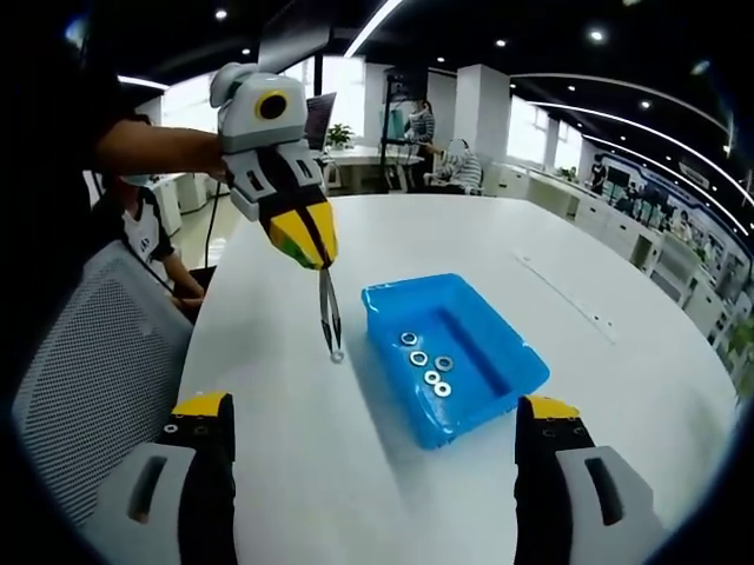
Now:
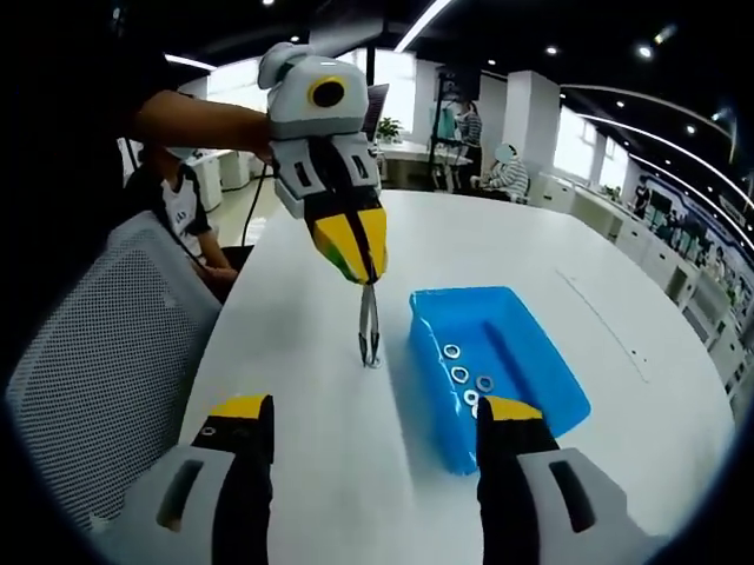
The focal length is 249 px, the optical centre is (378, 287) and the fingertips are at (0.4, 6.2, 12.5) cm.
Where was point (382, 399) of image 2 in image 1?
[349, 391]
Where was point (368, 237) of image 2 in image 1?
[318, 227]
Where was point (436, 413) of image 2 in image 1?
[399, 397]
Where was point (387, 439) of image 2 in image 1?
[356, 427]
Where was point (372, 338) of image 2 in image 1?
[334, 323]
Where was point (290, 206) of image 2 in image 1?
[246, 211]
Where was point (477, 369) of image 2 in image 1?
[435, 351]
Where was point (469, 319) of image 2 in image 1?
[422, 307]
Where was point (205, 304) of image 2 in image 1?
[178, 326]
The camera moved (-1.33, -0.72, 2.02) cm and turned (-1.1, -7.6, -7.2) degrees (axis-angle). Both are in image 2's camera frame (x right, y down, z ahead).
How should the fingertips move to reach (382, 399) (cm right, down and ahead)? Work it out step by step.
In image 1: (349, 391)
Lens distortion: too large to triangulate
Depth ~ 19.7 cm
Right of the camera ~ 0.3 cm
Down from the camera ~ 9.5 cm
From the fingertips = (right, down, depth) - fingertips = (0.3, 9.5, 19.7) - (0.4, 6.2, 12.5) = (-0.1, 3.3, 7.2) cm
Between the fingers? no
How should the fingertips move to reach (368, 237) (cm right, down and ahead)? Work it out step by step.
In image 1: (318, 227)
Lens distortion: too large to triangulate
Depth ~ 15.7 cm
Right of the camera ~ -0.7 cm
Down from the camera ~ -3.3 cm
From the fingertips = (right, down, depth) - fingertips = (-0.7, -3.3, 15.7) - (0.4, 6.2, 12.5) = (-1.1, -9.5, 3.2) cm
Between the fingers? no
